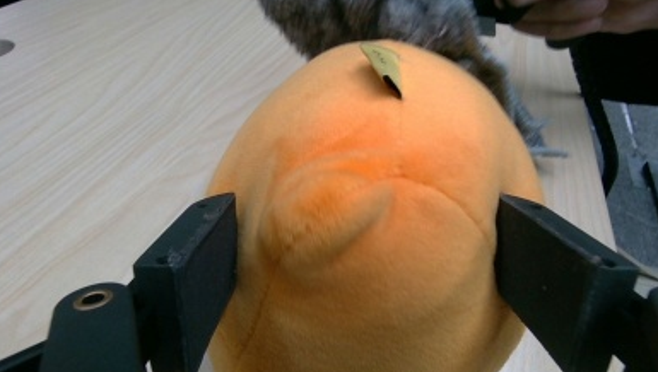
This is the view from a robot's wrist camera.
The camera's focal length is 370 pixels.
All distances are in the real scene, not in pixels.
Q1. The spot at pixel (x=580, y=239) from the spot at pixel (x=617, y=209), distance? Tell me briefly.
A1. Just about 1329 mm.

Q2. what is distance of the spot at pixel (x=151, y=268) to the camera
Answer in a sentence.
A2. It's roughly 63 mm from the lens.

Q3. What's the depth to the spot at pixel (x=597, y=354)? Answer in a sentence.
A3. Its depth is about 66 mm.

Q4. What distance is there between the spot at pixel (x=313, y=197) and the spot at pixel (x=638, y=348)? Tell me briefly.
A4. About 62 mm.

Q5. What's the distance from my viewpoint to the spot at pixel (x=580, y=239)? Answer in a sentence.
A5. I'd estimate 70 mm.

